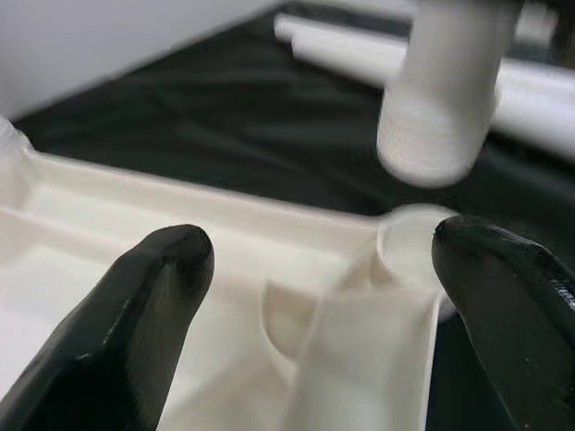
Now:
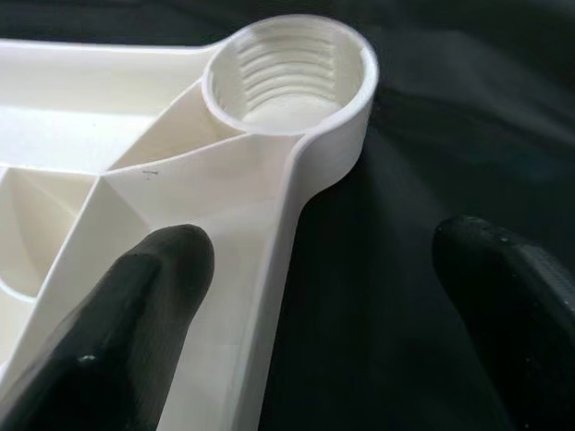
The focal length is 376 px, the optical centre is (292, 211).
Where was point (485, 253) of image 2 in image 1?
on the gripper
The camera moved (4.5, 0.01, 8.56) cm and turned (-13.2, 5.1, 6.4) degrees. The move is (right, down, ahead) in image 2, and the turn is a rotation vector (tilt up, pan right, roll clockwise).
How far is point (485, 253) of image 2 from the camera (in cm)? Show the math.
In image 1: it moves with the camera, so can't triangulate
Estimated depth ≈ 7.6 cm
